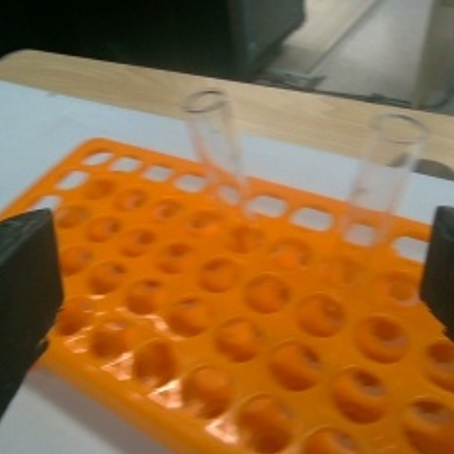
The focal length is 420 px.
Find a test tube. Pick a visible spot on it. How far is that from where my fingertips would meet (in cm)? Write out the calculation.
Where the fingertips would meet: pixel (244, 257), depth: about 11.2 cm
Test tube: pixel (206, 107), depth: about 14.3 cm
Forward = object depth - fingertip depth = 14.3 - 11.2 = 3.1 cm
Right of the fingertips: about -1.0 cm
Down from the fingertips: about -4.9 cm
Straight-line distance = sqrt(forward^2 + right^2 + down^2) = sqrt(3.1^2 + (-1.0)^2 + (-4.9)^2) = 5.9 cm
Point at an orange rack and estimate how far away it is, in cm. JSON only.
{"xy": [253, 336], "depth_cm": 15.7}
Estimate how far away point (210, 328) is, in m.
0.161
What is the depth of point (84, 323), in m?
0.173
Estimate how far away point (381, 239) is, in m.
0.175
